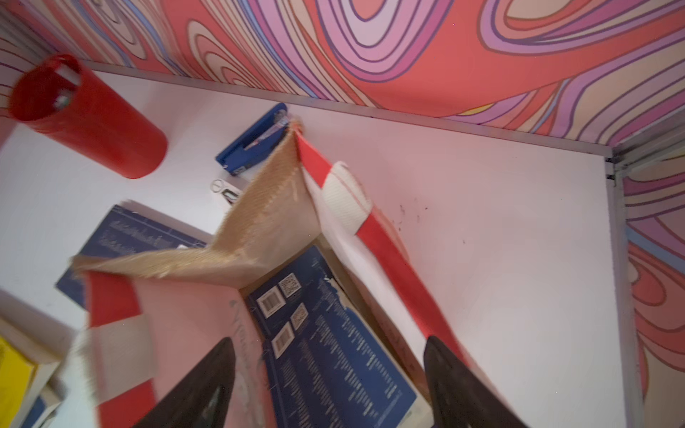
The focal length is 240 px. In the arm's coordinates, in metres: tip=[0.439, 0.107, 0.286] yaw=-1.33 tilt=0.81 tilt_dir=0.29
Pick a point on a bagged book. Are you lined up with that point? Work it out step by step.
Bagged book: at (334, 345)
Going straight down, the gripper lands at: (339, 322)
Offset right in the picture: about -0.005 m
Offset up in the picture: about -0.020 m
Picture right, in the arm's axes = (cos(yaw), sin(yaw)) = (cos(-1.33), sin(-1.33)) = (0.238, -0.971)
Picture up, in the arm's axes = (-sin(yaw), cos(yaw)) = (0.971, 0.238)
Move = offset right * picture right + offset up * picture up = -0.005 * (0.238, -0.971) + (-0.020) * (0.971, 0.238) = (-0.021, 0.000) m
Goal = tip + move = (0.439, 0.107) + (-0.021, 0.000) = (0.418, 0.107) m
Length of the move = sqrt((-0.021)^2 + 0.000^2) = 0.021 m
Lined up (within 0.02 m)? 0.021 >= 0.02, so no
